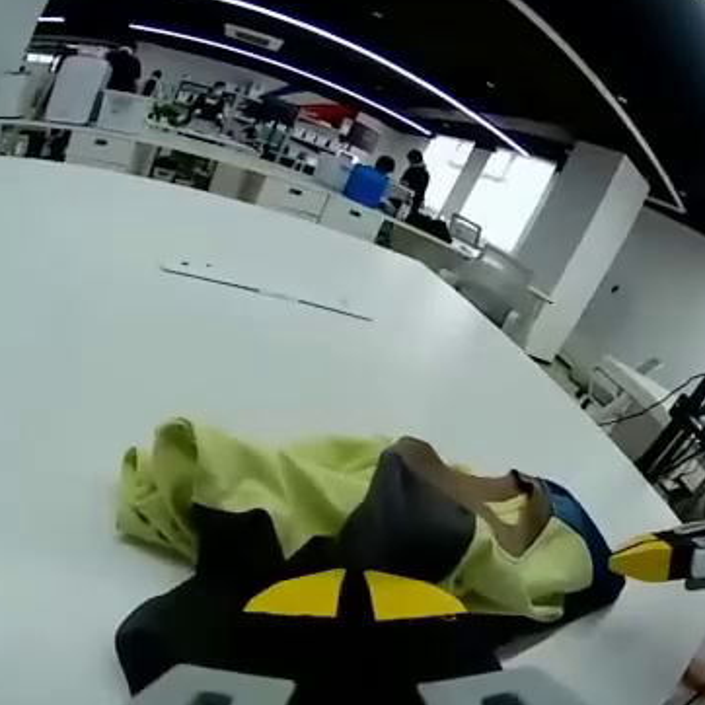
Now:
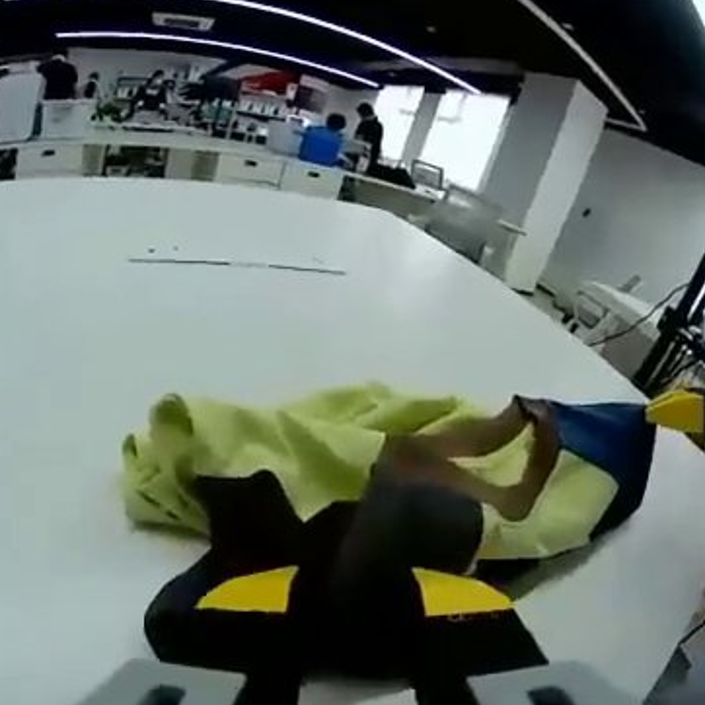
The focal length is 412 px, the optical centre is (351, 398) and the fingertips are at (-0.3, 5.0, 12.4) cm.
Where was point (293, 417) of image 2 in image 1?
[294, 460]
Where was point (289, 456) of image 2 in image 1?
[284, 498]
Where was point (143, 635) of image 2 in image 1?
[113, 650]
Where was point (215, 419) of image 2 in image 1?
[220, 450]
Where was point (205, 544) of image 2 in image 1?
[190, 569]
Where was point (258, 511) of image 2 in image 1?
[246, 548]
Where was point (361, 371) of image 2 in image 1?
[369, 421]
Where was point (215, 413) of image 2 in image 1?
[220, 445]
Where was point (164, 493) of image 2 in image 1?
[157, 513]
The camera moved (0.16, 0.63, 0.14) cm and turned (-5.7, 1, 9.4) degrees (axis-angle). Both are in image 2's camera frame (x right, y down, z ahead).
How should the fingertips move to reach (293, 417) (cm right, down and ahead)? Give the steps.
Same point in image 1: (294, 460)
Lens distortion: too large to triangulate
Depth ≈ 19.6 cm
Right of the camera = (x − centre x) × depth ÷ focal length = (293 − 351) × 19.6 ÷ 412 = -2.8 cm
Down from the camera = (y − centre y) × depth ÷ focal length = (417 − 398) × 19.6 ÷ 412 = 0.9 cm
From the fingertips = (right, down, depth) − fingertips = (-2.8, 0.9, 19.6) − (-0.3, 5.0, 12.4) = (-2.5, -4.1, 7.2) cm
If I closed now, would that point be between the fingertips? no
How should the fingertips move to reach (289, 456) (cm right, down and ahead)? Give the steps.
Same point in image 1: (284, 498)
Lens distortion: too large to triangulate
Depth ≈ 19.3 cm
Right of the camera = (x − centre x) × depth ÷ focal length = (289 − 351) × 19.3 ÷ 412 = -2.9 cm
Down from the camera = (y − centre y) × depth ÷ focal length = (456 − 398) × 19.3 ÷ 412 = 2.7 cm
From the fingertips = (right, down, depth) − fingertips = (-2.9, 2.7, 19.3) − (-0.3, 5.0, 12.4) = (-2.6, -2.3, 6.9) cm
If I closed now, would that point be between the fingertips? no
